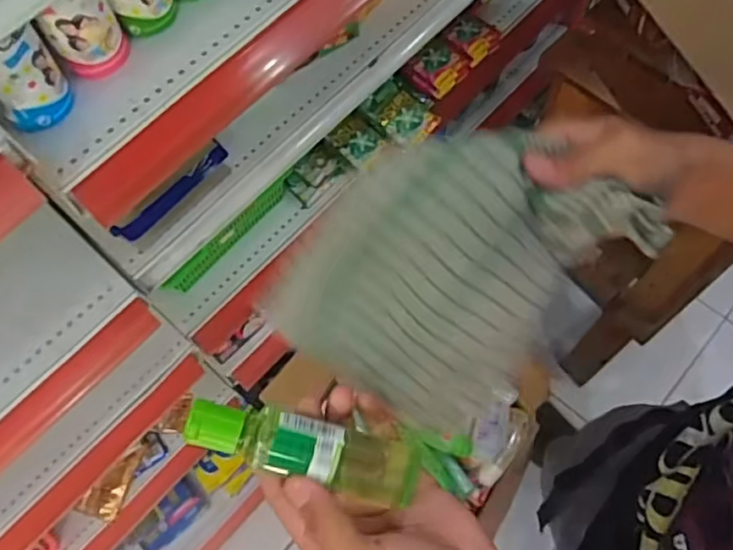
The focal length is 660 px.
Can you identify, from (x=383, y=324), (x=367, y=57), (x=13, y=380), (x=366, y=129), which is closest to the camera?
(x=383, y=324)

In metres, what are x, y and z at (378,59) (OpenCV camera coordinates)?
(0.014, -0.249, 0.762)

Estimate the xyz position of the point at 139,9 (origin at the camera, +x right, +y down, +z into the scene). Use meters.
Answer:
(-0.181, -0.212, 0.526)

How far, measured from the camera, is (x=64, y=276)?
0.653 metres

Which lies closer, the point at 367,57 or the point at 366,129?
the point at 367,57

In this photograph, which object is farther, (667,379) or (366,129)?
(667,379)

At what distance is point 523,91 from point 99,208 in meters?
0.870

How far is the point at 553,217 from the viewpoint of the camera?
1.130 feet

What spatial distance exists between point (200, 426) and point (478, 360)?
0.147m

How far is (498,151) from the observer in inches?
12.98

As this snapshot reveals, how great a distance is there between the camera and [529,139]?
13.41 inches

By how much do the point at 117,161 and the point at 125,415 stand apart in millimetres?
423

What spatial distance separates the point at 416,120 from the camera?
35.90 inches

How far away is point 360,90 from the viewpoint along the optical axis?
76.4 centimetres

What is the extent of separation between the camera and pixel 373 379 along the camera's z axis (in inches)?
14.59

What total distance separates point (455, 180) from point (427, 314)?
0.238 ft

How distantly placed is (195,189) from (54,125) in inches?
6.92

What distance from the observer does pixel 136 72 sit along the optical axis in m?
0.540

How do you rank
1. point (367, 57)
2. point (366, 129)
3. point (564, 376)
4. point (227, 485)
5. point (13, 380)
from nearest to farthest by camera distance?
point (13, 380)
point (367, 57)
point (366, 129)
point (227, 485)
point (564, 376)

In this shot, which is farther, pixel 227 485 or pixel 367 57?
pixel 227 485

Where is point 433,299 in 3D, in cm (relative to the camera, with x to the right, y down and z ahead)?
(3.5, 1.3, 34.5)

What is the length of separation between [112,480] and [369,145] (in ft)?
2.091

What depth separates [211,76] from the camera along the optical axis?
1.801 feet
